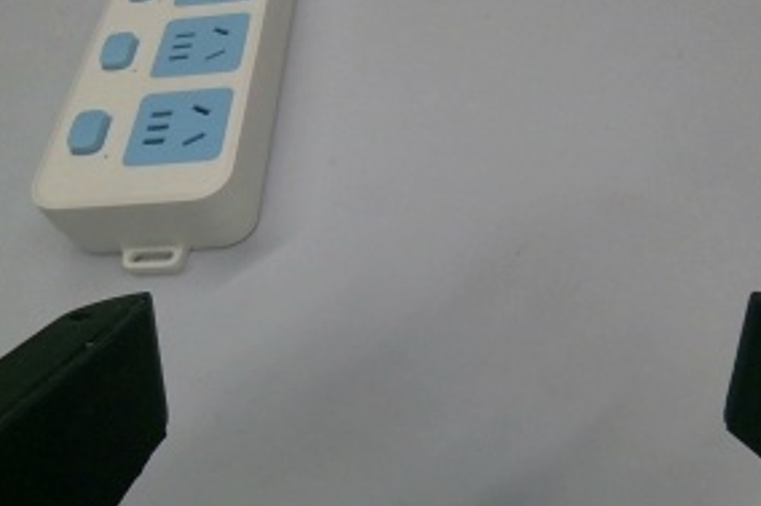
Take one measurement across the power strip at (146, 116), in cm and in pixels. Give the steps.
Actual size ≈ 7.4 cm
Endpoints: (67, 103), (268, 137)
Size in pixels = √((268 - 67)² + (137 - 103)²) = 204 px
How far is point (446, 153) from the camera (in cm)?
21.5
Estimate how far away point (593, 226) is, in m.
0.193
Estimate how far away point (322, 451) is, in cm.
16.6
